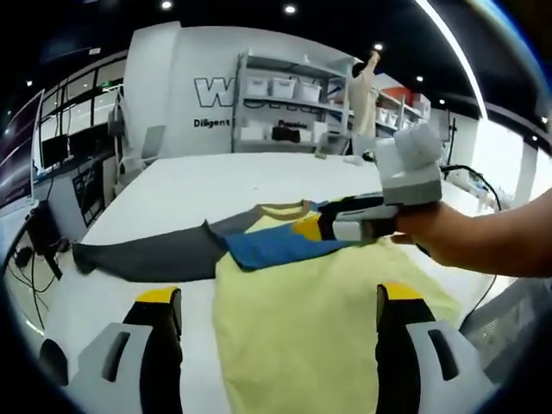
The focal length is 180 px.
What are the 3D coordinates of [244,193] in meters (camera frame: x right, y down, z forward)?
(-0.102, -0.038, 0.513)

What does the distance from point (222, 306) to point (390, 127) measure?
12.063ft

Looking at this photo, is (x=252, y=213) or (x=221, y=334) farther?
(x=252, y=213)

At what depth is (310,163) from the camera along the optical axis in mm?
944

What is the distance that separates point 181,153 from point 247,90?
1.278 meters

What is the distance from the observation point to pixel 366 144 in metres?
1.379

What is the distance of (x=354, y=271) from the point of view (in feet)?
0.873

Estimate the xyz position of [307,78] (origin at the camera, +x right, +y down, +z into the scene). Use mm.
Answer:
(443, -2103, 2429)

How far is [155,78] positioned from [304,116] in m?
2.353

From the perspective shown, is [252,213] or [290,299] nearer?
[290,299]

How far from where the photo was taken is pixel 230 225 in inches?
13.91

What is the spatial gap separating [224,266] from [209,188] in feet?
1.134

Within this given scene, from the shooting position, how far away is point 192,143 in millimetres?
2292

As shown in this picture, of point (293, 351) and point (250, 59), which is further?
point (250, 59)

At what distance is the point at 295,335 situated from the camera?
0.169 meters

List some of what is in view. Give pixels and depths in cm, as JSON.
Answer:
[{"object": "table", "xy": [259, 185], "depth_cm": 57.8}, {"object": "blue sleeve", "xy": [276, 246], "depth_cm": 30.5}, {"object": "grey sleeve", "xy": [147, 254], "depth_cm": 24.6}, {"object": "garment", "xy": [302, 310], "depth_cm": 20.1}]

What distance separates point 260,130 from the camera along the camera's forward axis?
6.689ft

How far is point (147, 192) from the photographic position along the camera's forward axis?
1.545 feet
